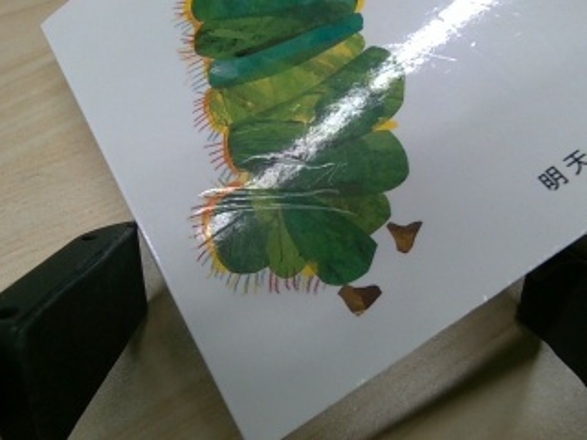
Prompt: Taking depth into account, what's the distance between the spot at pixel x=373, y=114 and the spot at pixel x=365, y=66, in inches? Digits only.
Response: 0.5

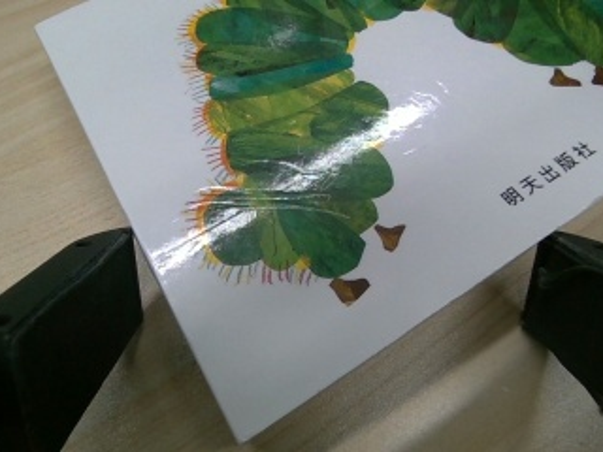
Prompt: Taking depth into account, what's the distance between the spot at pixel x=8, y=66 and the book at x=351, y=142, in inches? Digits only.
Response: 4.8

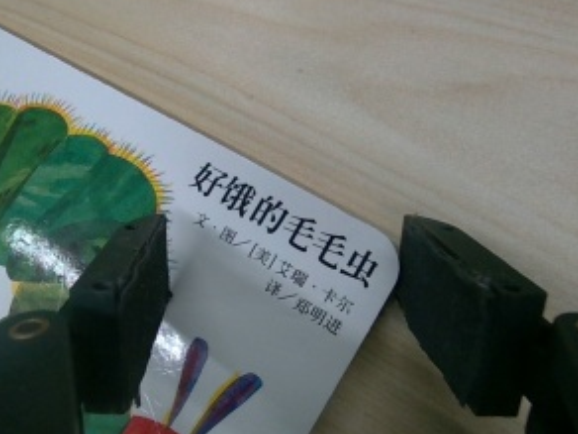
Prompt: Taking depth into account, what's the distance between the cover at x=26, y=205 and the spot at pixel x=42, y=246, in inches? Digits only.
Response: 0.6

